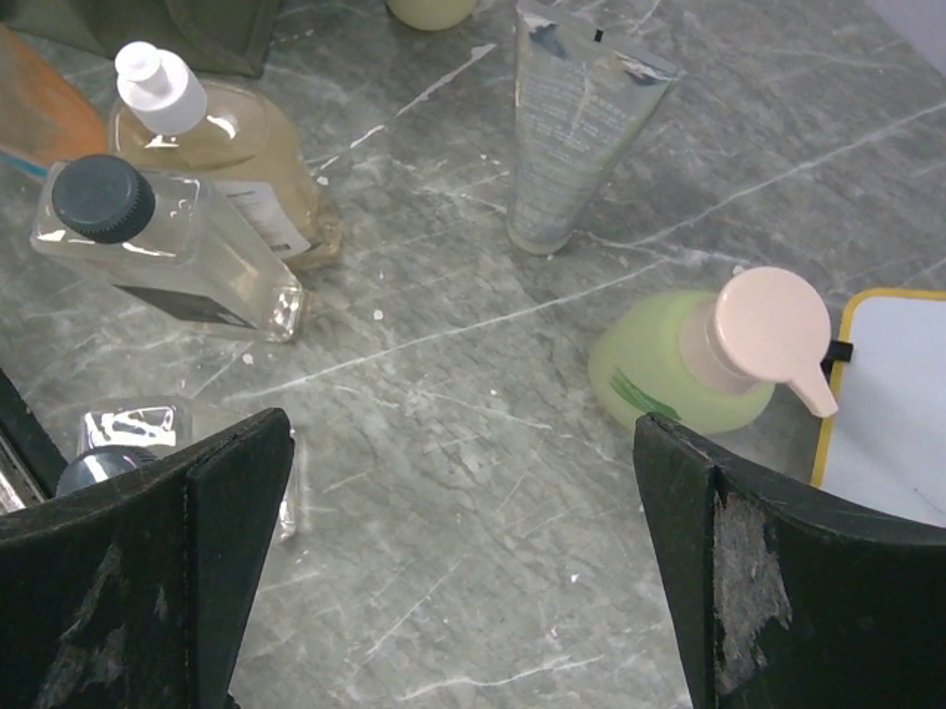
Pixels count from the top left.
To center on the yellow-green bottle at pixel (701,358), the arm must translate right.
The horizontal offset in the image from the tool tip to the cream bottle at pixel (218,132) is 12.2 centimeters to the left.
The translucent grey tube at pixel (589,89) is located 18.6 centimeters from the end effector's fingertips.
